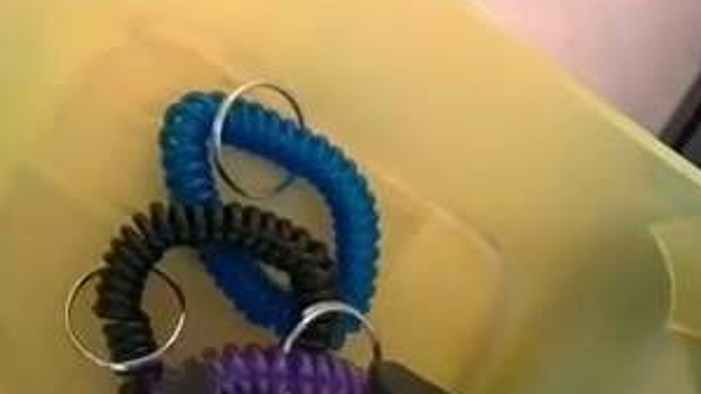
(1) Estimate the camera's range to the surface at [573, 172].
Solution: Its depth is about 13.9cm.
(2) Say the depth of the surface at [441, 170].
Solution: About 17.4cm.
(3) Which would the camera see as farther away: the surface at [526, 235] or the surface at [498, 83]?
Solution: The surface at [526, 235] is the more distant one.
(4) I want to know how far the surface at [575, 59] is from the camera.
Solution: Depth: 19.6cm.
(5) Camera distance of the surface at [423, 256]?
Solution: 18.2cm.
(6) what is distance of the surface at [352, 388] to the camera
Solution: Looks like 14.1cm.
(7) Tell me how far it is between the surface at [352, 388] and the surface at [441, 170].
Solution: Roughly 5.5cm.
